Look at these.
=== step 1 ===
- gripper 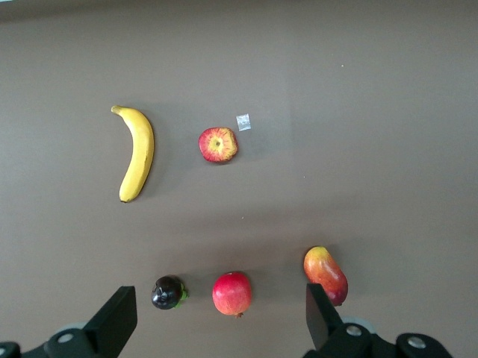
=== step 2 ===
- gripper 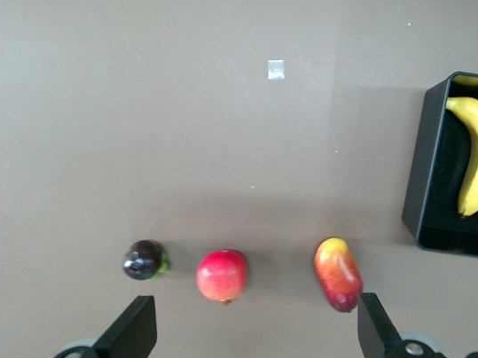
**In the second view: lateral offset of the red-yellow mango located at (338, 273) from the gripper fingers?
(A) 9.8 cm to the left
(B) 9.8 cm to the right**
B

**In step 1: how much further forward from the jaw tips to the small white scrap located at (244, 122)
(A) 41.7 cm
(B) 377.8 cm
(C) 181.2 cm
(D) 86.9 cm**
A

